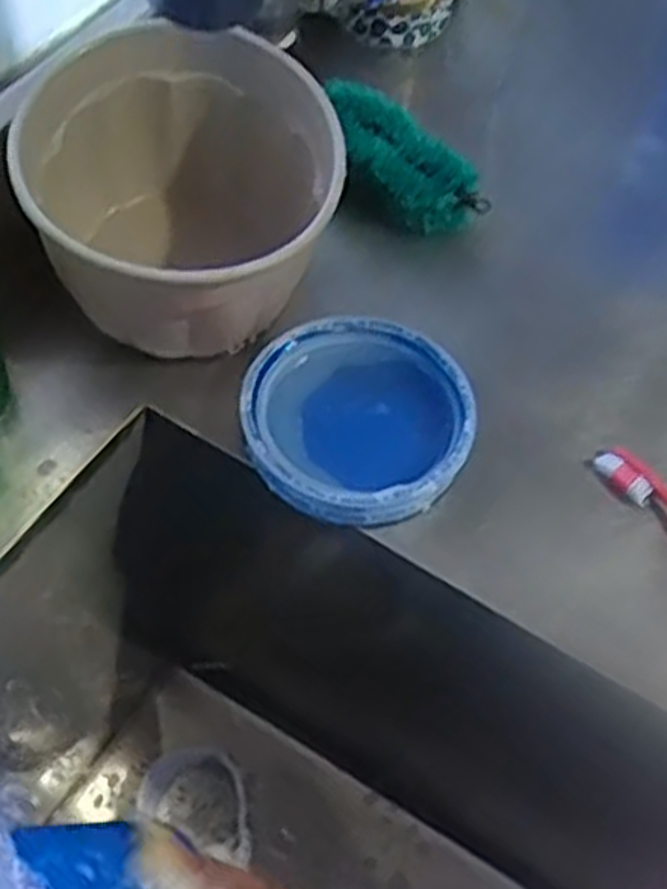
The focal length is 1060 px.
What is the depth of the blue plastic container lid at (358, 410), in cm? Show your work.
Edges: (238, 422), (476, 422)
Actual size parallel to the image plane ≈ 12.6 cm
Size in pixels = 476 − 238 = 238 px
Distance = focal length × actual size ÷ size in pixels = 1060 × 12.6 ÷ 238 = 56.1 cm
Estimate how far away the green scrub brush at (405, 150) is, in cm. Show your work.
Edges: (324, 83), (482, 214)
Actual size parallel to the image plane ≈ 12.7 cm
Size in pixels = √((482 − 324)² + (214 − 83)²) = 205 px
Distance = focal length × actual size ÷ size in pixels = 1060 × 12.7 ÷ 205 = 65.7 cm
